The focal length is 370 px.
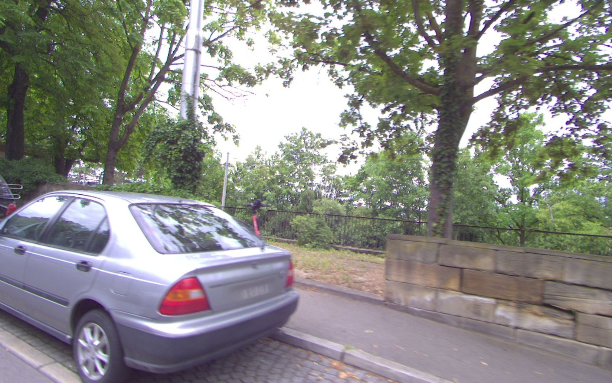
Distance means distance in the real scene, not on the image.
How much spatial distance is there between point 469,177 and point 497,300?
20.9 m

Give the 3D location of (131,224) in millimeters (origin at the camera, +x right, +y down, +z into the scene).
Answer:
(-1332, 244, 2836)

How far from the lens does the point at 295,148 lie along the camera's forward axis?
117ft

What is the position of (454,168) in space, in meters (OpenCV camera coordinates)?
(2.26, -0.34, 5.51)

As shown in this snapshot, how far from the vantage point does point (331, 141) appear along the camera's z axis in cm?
932

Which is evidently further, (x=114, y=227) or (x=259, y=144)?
(x=259, y=144)

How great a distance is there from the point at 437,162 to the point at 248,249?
347cm

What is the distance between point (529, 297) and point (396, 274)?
1.56m

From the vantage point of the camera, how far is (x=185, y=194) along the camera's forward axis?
7.83 m

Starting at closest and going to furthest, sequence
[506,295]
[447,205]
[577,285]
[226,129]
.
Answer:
[577,285] → [506,295] → [447,205] → [226,129]

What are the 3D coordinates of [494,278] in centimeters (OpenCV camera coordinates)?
(220, 97, 418)

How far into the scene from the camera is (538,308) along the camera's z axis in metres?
3.92

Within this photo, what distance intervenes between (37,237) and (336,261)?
19.8 feet

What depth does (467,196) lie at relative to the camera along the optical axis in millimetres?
28006

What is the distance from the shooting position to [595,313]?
3.65 metres

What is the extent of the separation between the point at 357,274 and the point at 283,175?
27.4m

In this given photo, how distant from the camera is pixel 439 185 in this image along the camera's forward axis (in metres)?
5.46

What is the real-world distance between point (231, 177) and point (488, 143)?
104 ft

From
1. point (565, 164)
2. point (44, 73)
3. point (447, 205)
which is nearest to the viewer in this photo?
point (447, 205)

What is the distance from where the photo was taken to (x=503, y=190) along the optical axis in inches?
1117

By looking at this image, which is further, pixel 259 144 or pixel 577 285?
pixel 259 144

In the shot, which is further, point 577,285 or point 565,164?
point 565,164

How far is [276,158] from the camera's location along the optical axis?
41.0 metres
